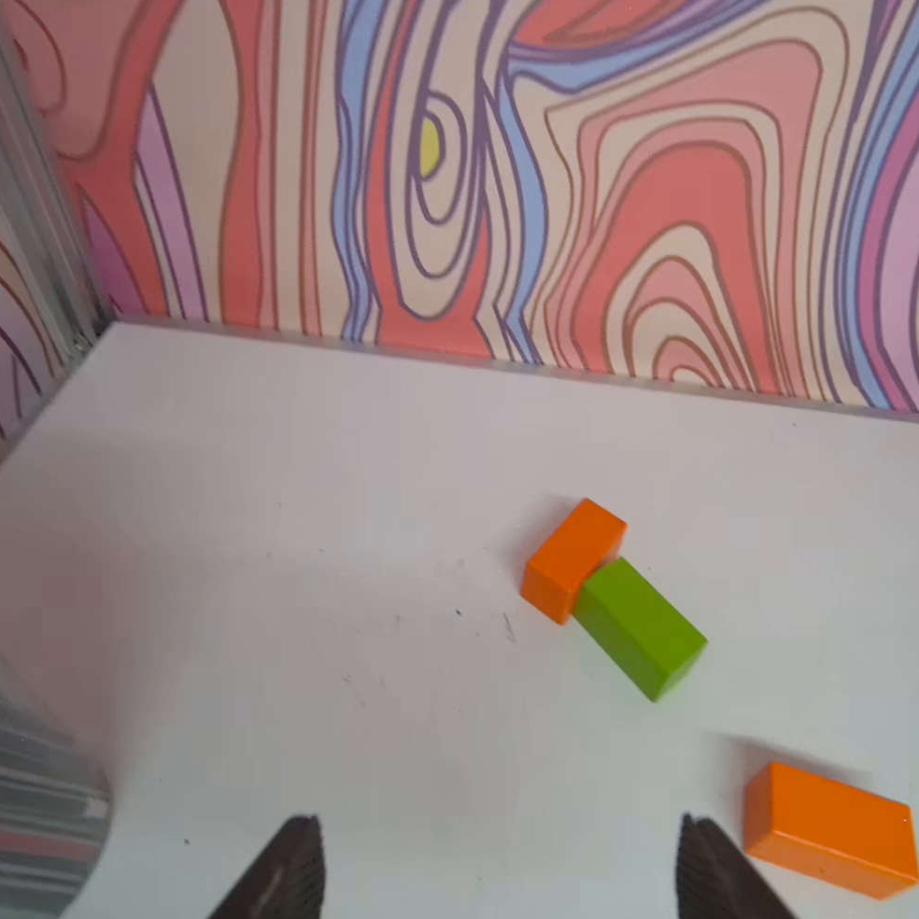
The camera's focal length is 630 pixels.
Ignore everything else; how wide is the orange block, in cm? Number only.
3.9
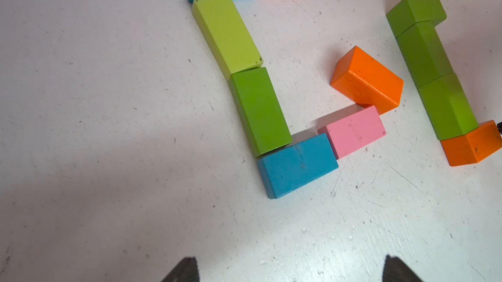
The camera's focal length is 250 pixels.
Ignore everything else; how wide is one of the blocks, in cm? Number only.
3.1
